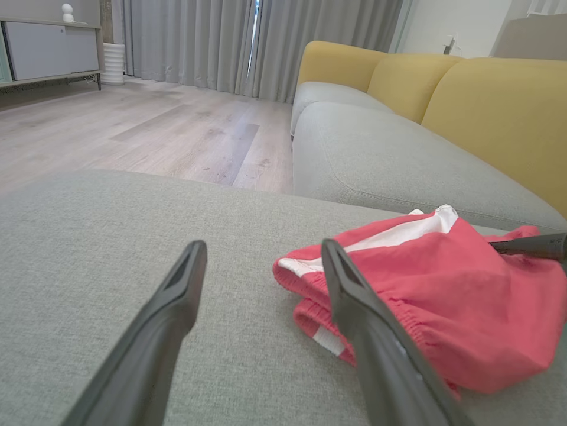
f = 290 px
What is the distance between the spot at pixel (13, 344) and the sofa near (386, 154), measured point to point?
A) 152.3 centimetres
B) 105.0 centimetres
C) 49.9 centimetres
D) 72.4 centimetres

D) 72.4 centimetres

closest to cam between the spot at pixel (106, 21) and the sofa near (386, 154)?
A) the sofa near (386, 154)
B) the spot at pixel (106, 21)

A) the sofa near (386, 154)

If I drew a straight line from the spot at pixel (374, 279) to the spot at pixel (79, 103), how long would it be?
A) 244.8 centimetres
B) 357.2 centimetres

A) 244.8 centimetres

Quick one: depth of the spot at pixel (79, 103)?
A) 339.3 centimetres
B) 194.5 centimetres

B) 194.5 centimetres

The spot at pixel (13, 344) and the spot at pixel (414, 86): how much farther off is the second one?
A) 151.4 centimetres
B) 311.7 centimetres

A) 151.4 centimetres

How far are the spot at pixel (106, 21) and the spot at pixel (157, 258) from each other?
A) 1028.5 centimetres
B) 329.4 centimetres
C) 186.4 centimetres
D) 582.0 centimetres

B) 329.4 centimetres

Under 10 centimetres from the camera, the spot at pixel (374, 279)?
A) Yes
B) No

B) No

